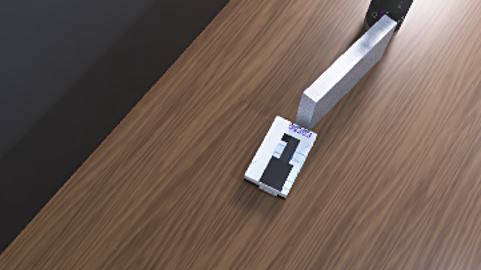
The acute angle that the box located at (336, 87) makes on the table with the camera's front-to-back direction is 40 degrees.
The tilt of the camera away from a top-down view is 26 degrees.
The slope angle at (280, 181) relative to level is 1 degree.
